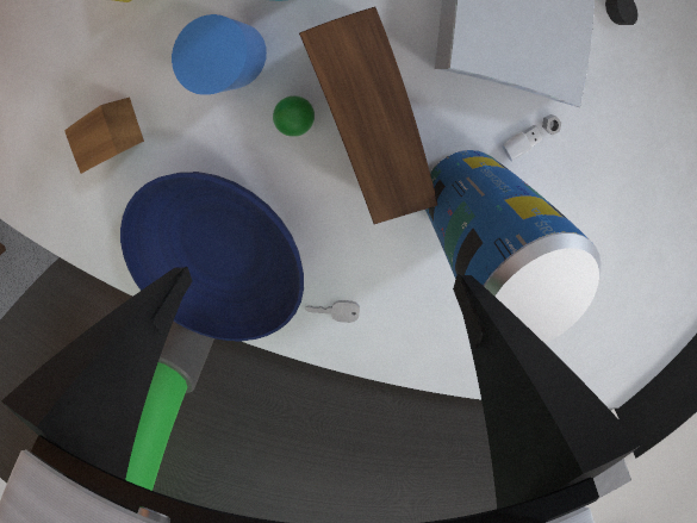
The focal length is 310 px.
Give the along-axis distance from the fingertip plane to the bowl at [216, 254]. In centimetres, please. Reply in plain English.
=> 11.7cm.
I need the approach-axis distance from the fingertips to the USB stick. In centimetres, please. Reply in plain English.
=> 10.9cm along the approach axis.
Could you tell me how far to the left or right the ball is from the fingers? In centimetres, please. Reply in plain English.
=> That's 2.1cm left.
